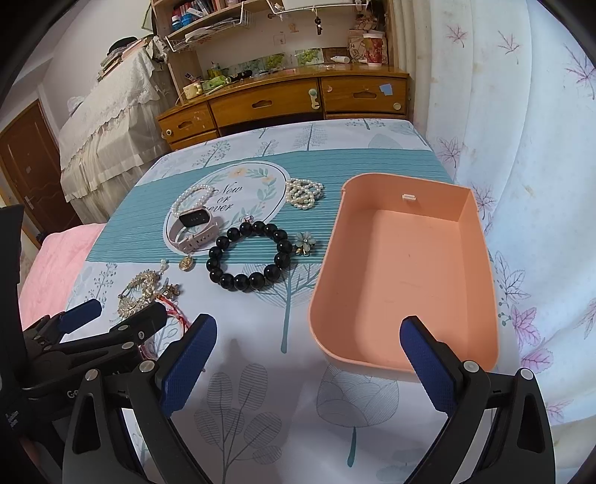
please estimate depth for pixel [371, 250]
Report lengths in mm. Seen from the camera, pixel [371, 250] lies at a depth of 210 millimeters.
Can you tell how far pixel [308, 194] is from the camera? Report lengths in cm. The distance from the camera to pixel [308, 194] is 27.0 centimeters.
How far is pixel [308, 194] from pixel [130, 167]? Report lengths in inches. The direct distance between pixel [308, 194] and pixel [130, 167] works out to 51.6 inches.
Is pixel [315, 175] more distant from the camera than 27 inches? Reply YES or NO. NO.
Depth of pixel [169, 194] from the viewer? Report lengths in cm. The range from the camera to pixel [169, 194] is 35.8 centimeters.
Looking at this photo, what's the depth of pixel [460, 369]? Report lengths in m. The depth of pixel [460, 369] is 0.062 meters.
